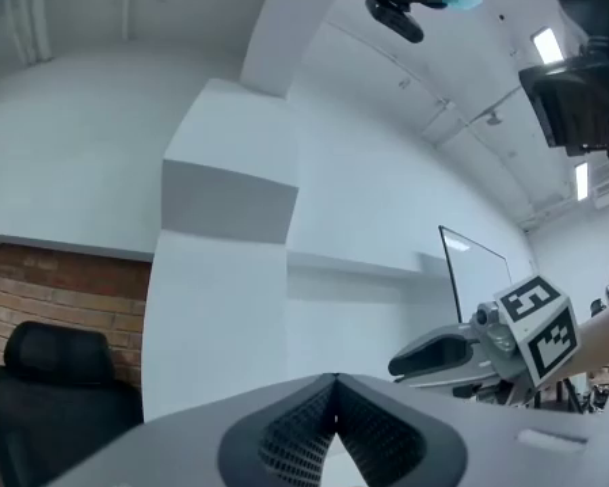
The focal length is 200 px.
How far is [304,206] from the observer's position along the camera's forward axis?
0.859 meters

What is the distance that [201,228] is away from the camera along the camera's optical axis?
2.033ft

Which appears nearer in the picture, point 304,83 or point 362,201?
point 362,201

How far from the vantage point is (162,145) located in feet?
2.492

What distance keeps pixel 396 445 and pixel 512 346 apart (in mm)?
169

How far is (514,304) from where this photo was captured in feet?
0.440

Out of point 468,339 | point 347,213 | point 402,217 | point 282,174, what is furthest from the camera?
point 402,217

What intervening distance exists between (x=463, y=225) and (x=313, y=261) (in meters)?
1.543

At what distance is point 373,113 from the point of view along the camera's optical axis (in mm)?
1627

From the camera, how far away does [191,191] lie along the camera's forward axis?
1.870 ft

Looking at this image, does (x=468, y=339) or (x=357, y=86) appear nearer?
(x=468, y=339)

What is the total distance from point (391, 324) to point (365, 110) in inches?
66.91

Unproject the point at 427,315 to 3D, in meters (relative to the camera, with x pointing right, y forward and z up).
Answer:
(0.771, 1.084, -0.440)

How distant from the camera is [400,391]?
0.071 metres

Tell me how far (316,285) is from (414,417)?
0.856m

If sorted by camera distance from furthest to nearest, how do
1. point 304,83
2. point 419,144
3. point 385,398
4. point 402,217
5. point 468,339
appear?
point 419,144, point 304,83, point 402,217, point 468,339, point 385,398

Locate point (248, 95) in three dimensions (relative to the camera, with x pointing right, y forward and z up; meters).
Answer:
(-0.238, 0.764, 0.609)

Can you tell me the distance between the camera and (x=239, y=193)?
0.605m

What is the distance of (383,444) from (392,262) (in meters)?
0.964

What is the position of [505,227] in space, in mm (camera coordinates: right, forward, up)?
(3095, 2335, 370)

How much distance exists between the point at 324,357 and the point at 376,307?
0.381m

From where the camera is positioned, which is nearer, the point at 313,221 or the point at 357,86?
the point at 313,221

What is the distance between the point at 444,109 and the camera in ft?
5.167
